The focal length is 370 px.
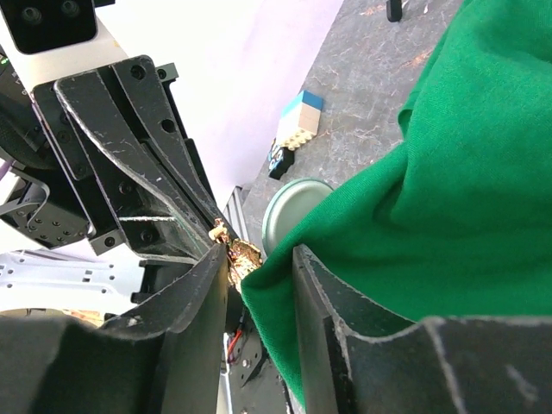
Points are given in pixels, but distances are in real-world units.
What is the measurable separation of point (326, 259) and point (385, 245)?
28 millimetres

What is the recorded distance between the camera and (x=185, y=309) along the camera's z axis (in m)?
0.082

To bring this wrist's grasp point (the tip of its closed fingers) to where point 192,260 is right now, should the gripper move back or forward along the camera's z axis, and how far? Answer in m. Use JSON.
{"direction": "forward", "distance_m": 0.038}

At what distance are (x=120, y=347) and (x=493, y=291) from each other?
0.561ft

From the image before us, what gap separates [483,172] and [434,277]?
0.050 metres

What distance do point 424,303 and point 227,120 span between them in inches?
22.82

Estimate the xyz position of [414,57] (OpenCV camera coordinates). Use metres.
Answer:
(0.133, -0.144, 0.363)

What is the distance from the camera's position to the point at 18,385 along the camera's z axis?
3.0cm

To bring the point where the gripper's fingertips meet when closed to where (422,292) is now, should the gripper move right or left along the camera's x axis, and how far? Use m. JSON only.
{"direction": "right", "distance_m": 0.071}

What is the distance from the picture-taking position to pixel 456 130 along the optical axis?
16.0 centimetres

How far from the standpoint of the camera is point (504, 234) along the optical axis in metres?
0.166

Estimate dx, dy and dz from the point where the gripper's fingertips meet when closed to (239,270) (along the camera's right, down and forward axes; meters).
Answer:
(-0.008, 0.008, 0.002)

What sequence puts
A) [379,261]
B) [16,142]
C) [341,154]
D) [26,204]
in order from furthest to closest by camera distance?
[341,154] > [26,204] > [16,142] > [379,261]

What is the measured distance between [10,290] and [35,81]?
1.106 ft

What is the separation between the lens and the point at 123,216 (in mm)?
203

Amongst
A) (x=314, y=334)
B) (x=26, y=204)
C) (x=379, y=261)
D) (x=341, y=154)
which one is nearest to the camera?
(x=314, y=334)

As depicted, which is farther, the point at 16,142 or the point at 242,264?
the point at 16,142

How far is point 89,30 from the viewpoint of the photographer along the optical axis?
19.6 centimetres

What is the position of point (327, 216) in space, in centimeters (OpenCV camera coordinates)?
(2.0, 0.4, 15.0)

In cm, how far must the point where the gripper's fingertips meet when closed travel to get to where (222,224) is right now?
2.3

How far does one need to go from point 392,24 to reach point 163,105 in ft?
1.082

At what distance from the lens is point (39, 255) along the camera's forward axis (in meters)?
0.446

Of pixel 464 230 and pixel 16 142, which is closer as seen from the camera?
pixel 464 230

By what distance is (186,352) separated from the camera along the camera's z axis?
0.066 meters

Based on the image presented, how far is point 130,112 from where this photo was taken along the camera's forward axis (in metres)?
0.191

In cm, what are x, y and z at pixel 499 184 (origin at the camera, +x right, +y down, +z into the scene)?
(9.2, -0.9, 15.6)

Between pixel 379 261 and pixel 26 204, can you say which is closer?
pixel 379 261
